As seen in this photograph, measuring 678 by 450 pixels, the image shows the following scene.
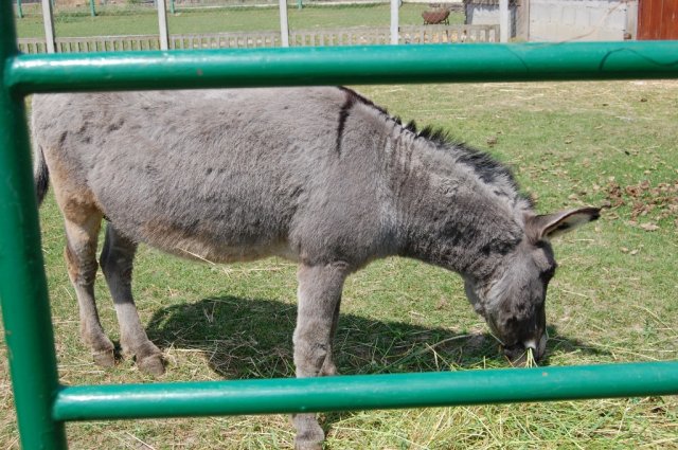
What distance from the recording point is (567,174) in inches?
297

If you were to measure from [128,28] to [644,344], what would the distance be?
23008mm

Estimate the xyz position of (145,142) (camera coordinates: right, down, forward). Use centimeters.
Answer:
(-102, -44, 384)

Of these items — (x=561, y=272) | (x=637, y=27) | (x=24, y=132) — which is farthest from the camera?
(x=637, y=27)

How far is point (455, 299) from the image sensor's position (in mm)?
5355

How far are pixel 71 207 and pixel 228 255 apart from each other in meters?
1.04

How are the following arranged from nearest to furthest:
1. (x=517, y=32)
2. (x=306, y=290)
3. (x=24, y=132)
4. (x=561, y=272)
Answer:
(x=24, y=132)
(x=306, y=290)
(x=561, y=272)
(x=517, y=32)

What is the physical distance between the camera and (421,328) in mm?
4934

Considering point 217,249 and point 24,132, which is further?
point 217,249

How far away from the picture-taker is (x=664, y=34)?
13.9 meters

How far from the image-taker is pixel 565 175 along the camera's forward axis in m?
7.54

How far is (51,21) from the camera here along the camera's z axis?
1453 cm

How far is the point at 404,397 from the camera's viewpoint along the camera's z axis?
1.34 meters

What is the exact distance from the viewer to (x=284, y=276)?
5797mm

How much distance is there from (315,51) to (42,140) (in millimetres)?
3357

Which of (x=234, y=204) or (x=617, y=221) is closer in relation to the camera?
(x=234, y=204)

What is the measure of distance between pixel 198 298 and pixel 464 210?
95.9 inches

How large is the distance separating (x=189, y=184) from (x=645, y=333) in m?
3.07

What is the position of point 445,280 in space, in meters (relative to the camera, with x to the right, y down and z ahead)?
(0.83, 0.43, 5.64)

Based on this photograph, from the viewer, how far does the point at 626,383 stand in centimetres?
133

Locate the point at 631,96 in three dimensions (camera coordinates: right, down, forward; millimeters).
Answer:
(4533, -1984, 11211)

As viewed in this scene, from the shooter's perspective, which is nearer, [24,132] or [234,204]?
[24,132]

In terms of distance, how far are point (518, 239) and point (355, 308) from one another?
1.67 meters
